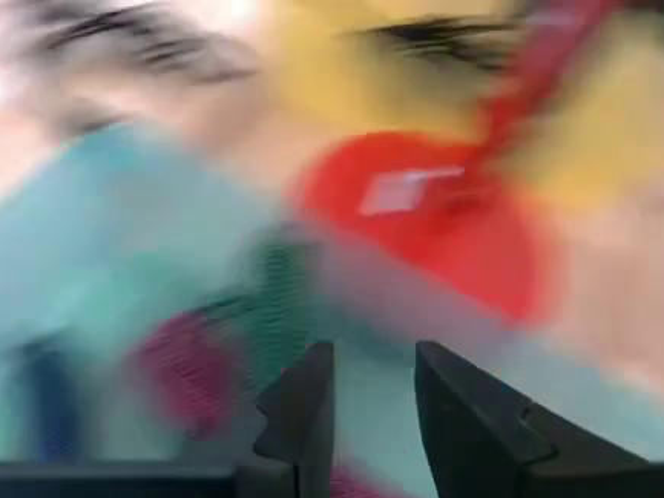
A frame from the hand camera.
(1) how far is the teal tray at 25,308 off the gripper centerline, left or right? Reply in plain English.
Solution: The horizontal offset in the image from the tool tip to the teal tray at 25,308 is 15 cm left.
(2) If the hand keeps moving straight where it points, how far until the fingertips are level with the teal tray at 25,308? Reply in plain English.
Solution: Counting only the direction the gripper points, the teal tray at 25,308 is ahead of the jaw tips by 10 cm.
